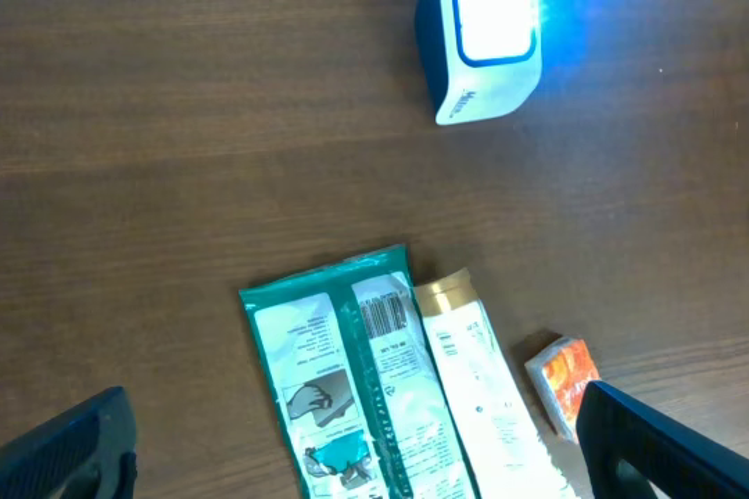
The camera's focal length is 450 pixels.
Is the barcode near (x=383, y=313) sitting left or right of the fingertips? Reply in plain English.

Right!

In this image, how far are the gripper's fingertips from the pale green packet near (x=365, y=422)? Reply in plain English.

That's about 274 mm.

